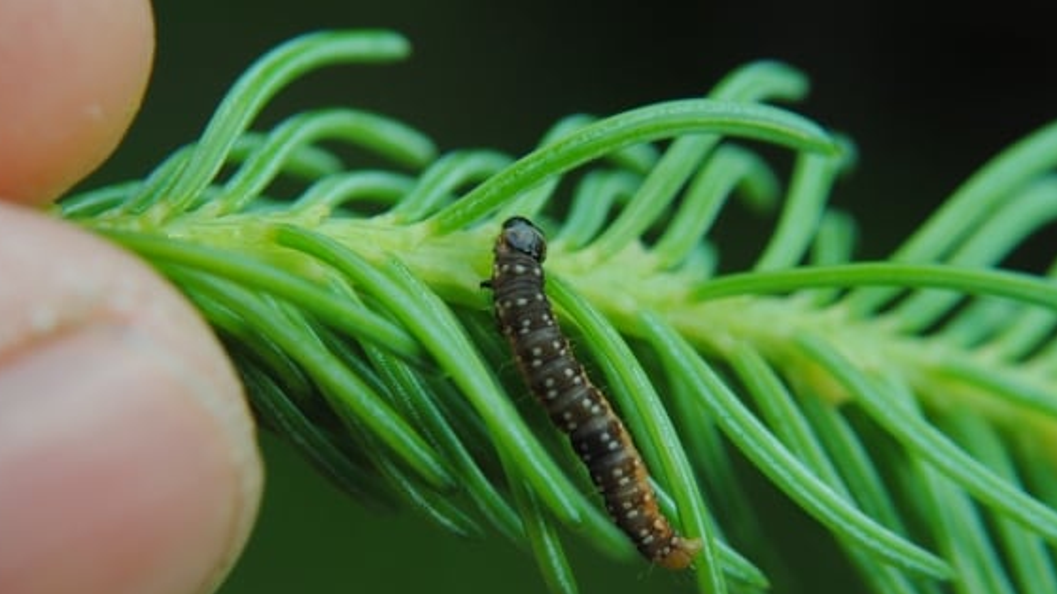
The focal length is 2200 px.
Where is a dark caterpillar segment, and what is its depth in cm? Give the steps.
Pixel: (577, 398)
Endpoints: (498, 239), (672, 568)
Size in the image = sqrt((672 - 498)^2 + (568 - 239)^2) = 372 px
Physical size ≈ 1.5 cm
Depth = focal length * physical size / size in the image = 2200 * 1.5 / 372 = 8.9 cm
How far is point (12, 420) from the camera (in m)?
0.079
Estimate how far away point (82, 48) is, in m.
0.086
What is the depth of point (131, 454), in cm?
8.0
